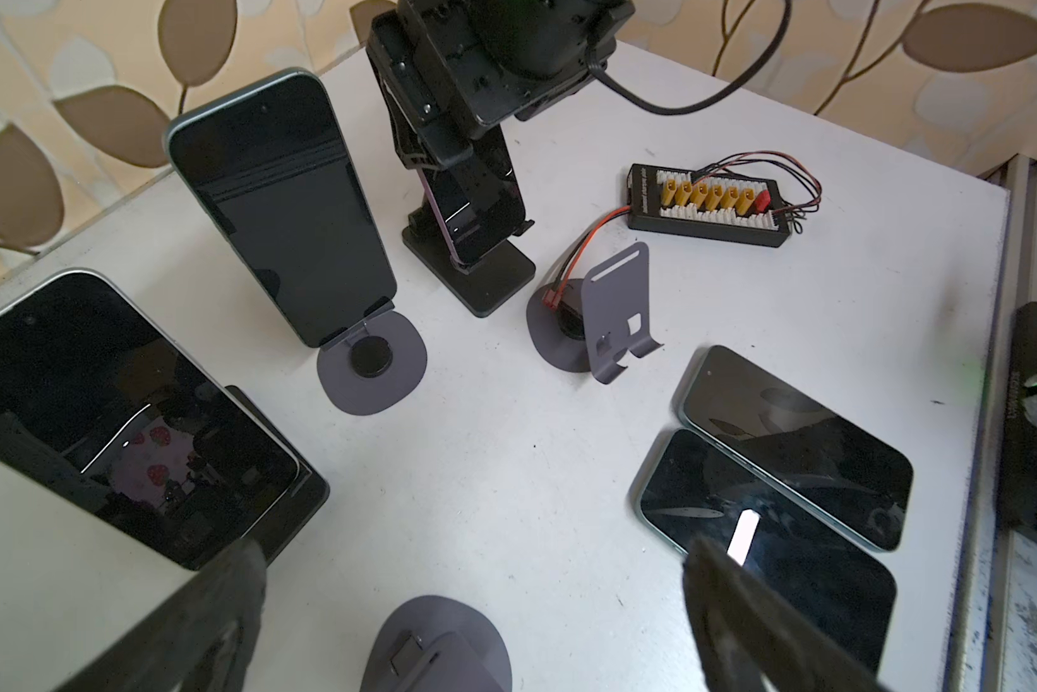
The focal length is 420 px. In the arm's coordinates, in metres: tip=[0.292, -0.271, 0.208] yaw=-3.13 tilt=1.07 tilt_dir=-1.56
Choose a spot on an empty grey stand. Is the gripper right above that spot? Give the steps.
Empty grey stand: pixel (436, 653)
Going straight down, the gripper lands at: (476, 607)
Error right in the image ≈ -0.015 m
Error up in the image ≈ -0.017 m
Image right, in the arm's axes = (cos(yaw), sin(yaw)) = (cos(-3.13), sin(-3.13)) = (-1.000, -0.012)
Image up, in the arm's axes = (-sin(yaw), cos(yaw)) = (0.012, -1.000)
Move = error right × image right + error up × image up = -0.015 × (-1.000, -0.012) + (-0.017) × (0.012, -1.000) = (0.015, 0.017) m
Goal = tip + move = (0.292, -0.271) + (0.015, 0.017) = (0.307, -0.254) m
Length of the move = √(0.015² + 0.017²) = 0.023 m
Lined up (within 0.02 m)? 0.023 ≥ 0.02, so no
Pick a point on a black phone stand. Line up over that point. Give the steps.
Black phone stand: pixel (494, 278)
Going straight down, the gripper lands at: (476, 607)
Error right in the image ≈ 0.019 m
Error up in the image ≈ 0.224 m
Image right, in the arm's axes = (cos(yaw), sin(yaw)) = (cos(-3.13), sin(-3.13)) = (-1.000, -0.012)
Image up, in the arm's axes = (-sin(yaw), cos(yaw)) = (0.012, -1.000)
Move = error right × image right + error up × image up = 0.019 × (-1.000, -0.012) + 0.224 × (0.012, -1.000) = (-0.016, -0.224) m
Goal = tip + move = (0.292, -0.271) + (-0.016, -0.224) = (0.276, -0.495) m
Length of the move = √((-0.016)² + (-0.224)²) = 0.225 m
Lined up already (within 0.02 m)? 0.225 ≥ 0.02, so no
